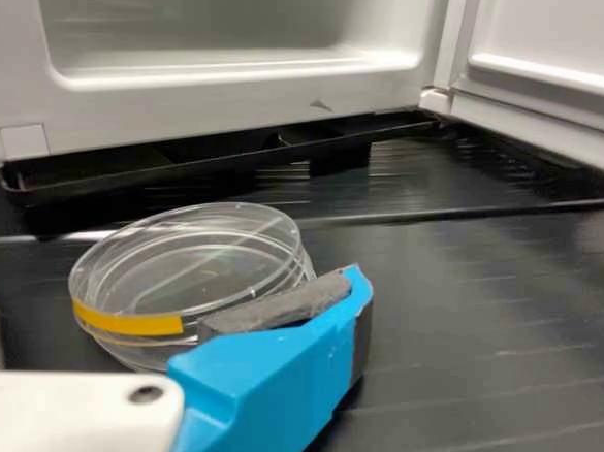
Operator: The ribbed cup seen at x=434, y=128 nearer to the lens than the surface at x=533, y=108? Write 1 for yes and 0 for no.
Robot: No ribbed cup visible.
Operator: Point to the chamber floor.
Robot: x=228, y=67
Operator: distance camera the dish seen at x=193, y=270
Round it. Don't use digits.
Robot: Eight inches.
